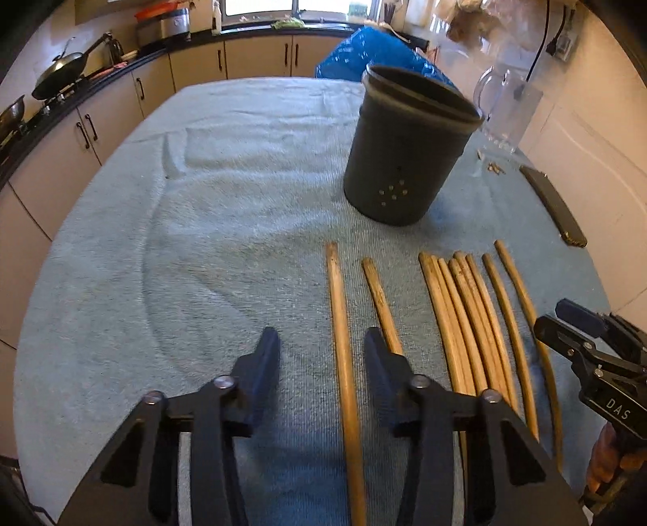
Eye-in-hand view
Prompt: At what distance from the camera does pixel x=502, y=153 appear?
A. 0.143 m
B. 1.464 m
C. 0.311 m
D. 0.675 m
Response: C

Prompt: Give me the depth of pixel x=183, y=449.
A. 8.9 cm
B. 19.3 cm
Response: A

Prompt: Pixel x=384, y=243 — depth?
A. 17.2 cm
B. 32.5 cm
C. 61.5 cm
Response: A

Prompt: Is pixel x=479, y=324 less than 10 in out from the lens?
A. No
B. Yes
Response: B

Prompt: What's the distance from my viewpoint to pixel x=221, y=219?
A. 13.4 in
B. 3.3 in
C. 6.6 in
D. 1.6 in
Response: C

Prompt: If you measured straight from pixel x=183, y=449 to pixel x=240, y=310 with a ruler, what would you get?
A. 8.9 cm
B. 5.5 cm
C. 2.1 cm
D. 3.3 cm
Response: A

